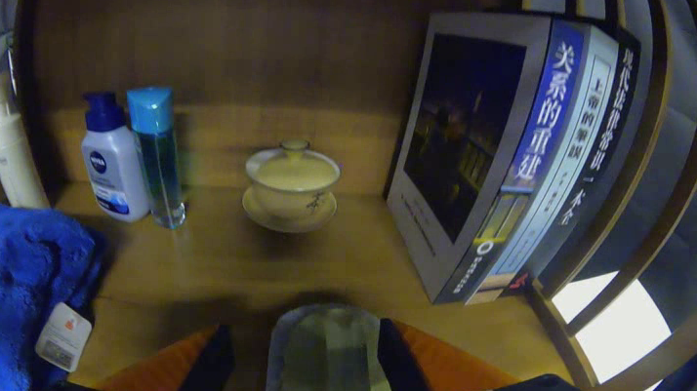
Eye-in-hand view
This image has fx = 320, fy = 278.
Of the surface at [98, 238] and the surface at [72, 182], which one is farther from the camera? The surface at [72, 182] lies farther out.
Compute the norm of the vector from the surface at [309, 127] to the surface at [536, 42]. It comes to 9.7 inches.
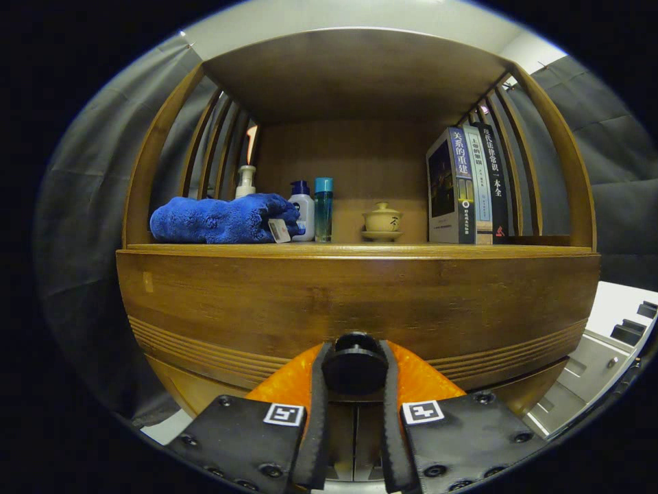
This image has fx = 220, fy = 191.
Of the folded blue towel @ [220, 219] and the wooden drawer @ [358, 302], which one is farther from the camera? The folded blue towel lies farther out.
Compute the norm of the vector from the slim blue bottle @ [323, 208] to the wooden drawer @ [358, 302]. It comes to 13.0 inches.
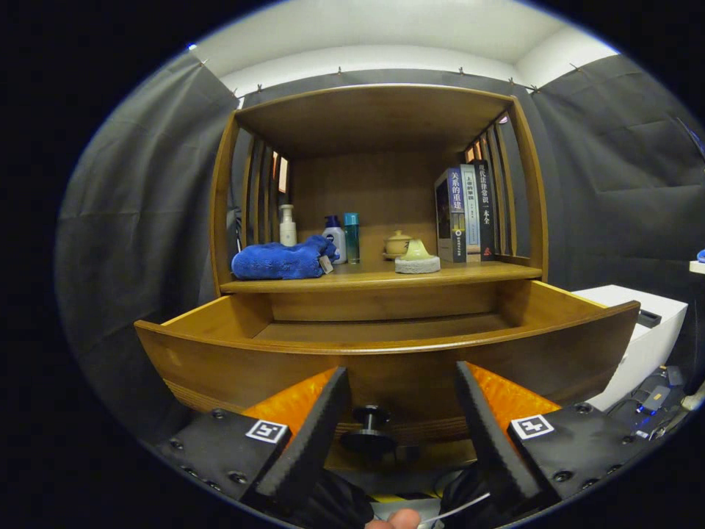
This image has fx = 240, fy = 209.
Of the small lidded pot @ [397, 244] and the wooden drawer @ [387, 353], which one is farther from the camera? The small lidded pot lies farther out.
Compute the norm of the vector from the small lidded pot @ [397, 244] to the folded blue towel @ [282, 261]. It comes to 12.4 inches.
